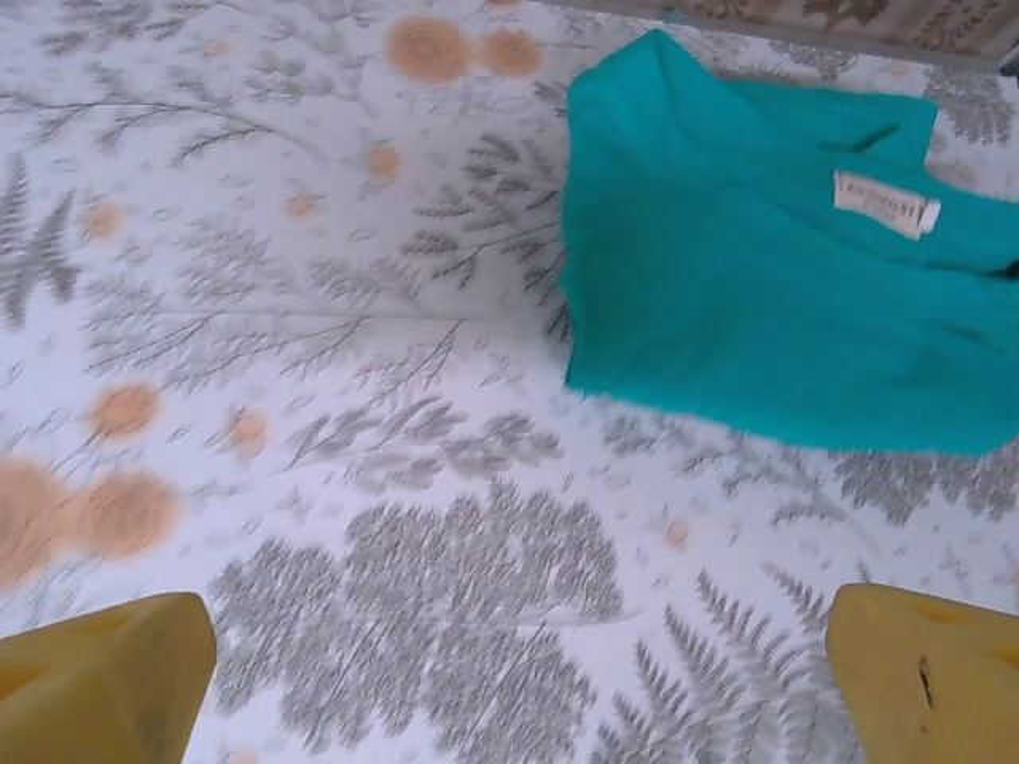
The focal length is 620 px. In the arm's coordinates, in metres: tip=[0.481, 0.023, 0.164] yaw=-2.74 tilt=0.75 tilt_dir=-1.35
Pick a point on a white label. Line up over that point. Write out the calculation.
White label: pixel (886, 202)
Going straight down, the gripper lands at: (453, 593)
Gap right in the picture ≈ 0.158 m
Gap up in the picture ≈ 0.139 m
Picture right, in the arm's axes = (cos(yaw), sin(yaw)) = (cos(-2.74), sin(-2.74)) = (-0.920, -0.391)
Picture up, in the arm's axes = (-sin(yaw), cos(yaw)) = (0.391, -0.920)
Move = gap right · picture right + gap up · picture up = 0.158 · (-0.920, -0.391) + 0.139 · (0.391, -0.920) = (-0.091, -0.190) m
Goal = tip + move = (0.481, 0.023) + (-0.091, -0.190) = (0.390, -0.167) m
Distance to move = √((-0.091)² + (-0.190)²) = 0.211 m
Lined up to begin with (within 0.02 m)? 0.211 ≥ 0.02, so no
